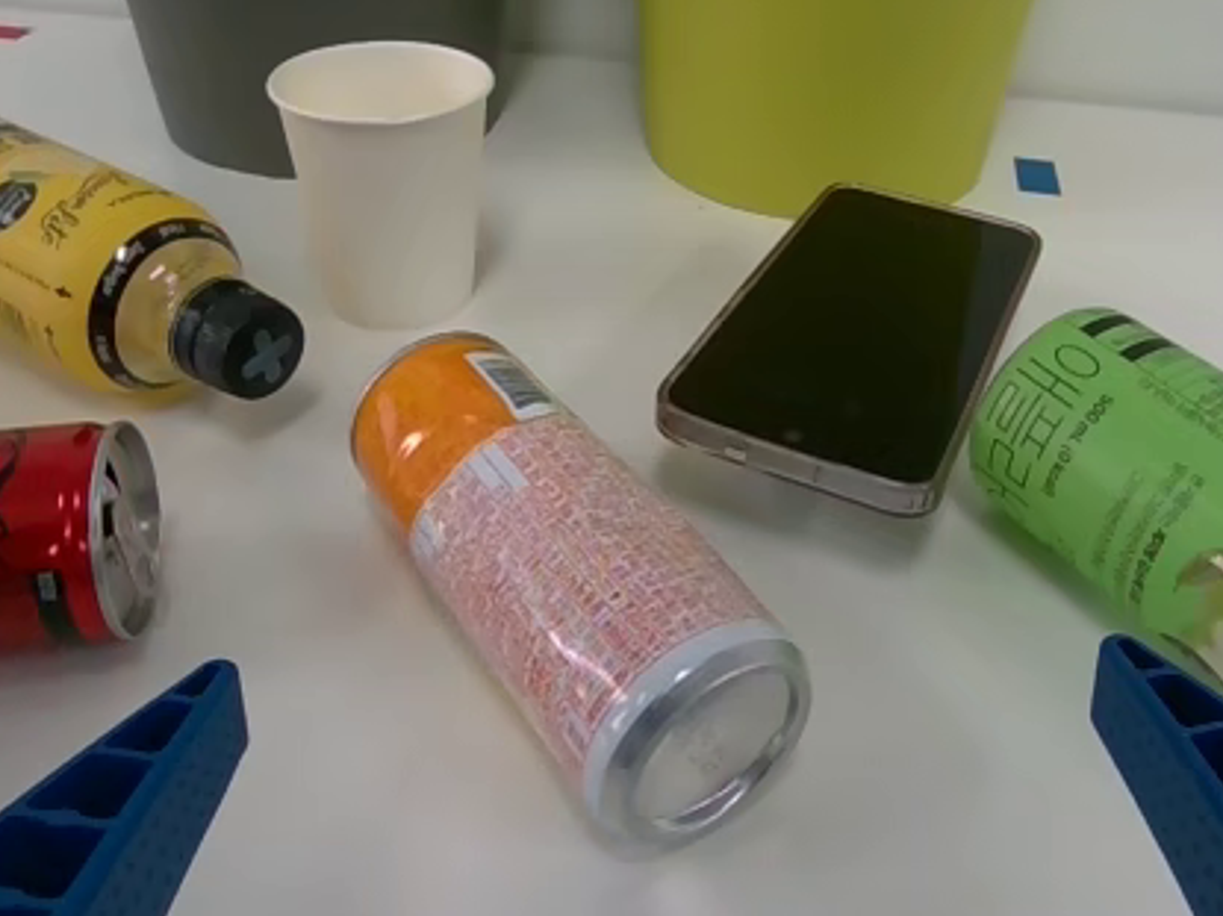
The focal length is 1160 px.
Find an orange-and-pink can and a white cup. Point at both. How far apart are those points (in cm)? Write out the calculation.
Orange-and-pink can: at (652, 675), depth ≈ 22.0 cm
White cup: at (387, 163), depth ≈ 35.7 cm
Gap across the image ≈ 14.6 cm
Depth gap = 35.7 - 22.0 = 13.7 cm
Straight-line distance = √(gap across the image² + depth gap²) = √(14.6² + 13.7²) = 20.0 cm
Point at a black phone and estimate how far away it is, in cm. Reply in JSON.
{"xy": [867, 349], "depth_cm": 33.4}
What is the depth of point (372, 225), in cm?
37.3
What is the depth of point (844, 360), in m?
0.329
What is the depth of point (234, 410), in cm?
36.1
